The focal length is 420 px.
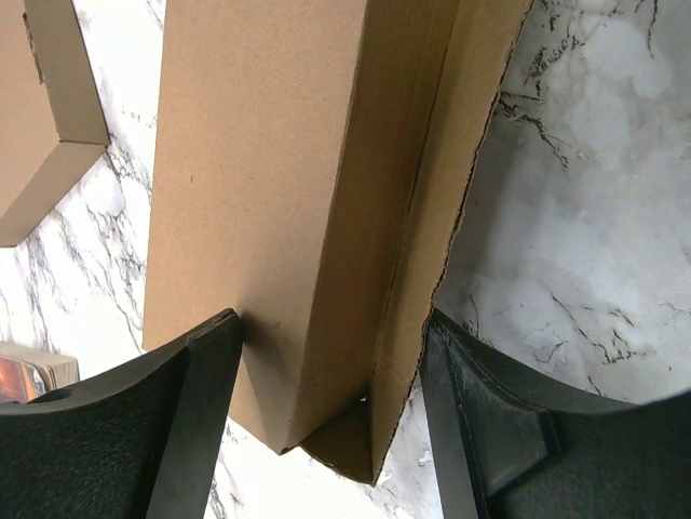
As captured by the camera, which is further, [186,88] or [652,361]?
[186,88]

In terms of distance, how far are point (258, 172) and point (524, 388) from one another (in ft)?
0.330

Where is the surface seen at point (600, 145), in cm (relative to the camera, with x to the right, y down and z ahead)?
(7.6, -3.6, 12.6)

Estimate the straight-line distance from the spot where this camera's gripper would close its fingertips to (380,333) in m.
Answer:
0.025

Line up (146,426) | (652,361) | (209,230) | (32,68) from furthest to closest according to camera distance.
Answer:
(32,68) → (209,230) → (652,361) → (146,426)

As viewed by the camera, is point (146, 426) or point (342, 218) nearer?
point (146, 426)

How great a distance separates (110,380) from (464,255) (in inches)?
4.59

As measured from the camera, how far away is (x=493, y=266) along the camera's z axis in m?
0.148

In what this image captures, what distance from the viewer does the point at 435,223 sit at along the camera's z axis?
131 millimetres

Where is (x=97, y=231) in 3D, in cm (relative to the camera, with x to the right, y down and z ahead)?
(-18.5, -2.4, 30.8)

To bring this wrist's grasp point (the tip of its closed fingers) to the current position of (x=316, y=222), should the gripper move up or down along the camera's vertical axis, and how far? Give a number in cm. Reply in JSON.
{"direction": "up", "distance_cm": 3.1}

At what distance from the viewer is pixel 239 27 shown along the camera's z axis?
0.136 m

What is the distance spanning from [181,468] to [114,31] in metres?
0.286

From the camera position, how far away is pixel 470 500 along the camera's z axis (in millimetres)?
89

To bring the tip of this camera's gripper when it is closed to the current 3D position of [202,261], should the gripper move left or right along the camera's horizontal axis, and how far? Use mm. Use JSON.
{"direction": "left", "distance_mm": 47}

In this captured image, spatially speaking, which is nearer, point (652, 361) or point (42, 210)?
point (652, 361)

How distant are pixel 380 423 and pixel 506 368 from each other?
73 mm

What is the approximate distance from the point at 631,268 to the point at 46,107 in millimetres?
323

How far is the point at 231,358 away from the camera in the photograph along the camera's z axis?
13.3cm

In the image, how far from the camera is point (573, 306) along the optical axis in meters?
0.135

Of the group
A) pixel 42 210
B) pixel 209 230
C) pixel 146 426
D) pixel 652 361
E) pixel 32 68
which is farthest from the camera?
pixel 42 210

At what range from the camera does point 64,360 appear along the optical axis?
13.70 inches

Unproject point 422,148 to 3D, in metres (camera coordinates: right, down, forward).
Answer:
(0.025, -0.039, 0.144)

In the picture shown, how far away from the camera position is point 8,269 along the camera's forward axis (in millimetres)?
422

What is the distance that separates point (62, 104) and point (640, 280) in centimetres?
32.2

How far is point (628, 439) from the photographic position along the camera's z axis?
44 mm

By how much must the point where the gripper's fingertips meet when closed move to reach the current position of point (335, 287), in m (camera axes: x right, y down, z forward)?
(0.003, -0.011, -0.013)
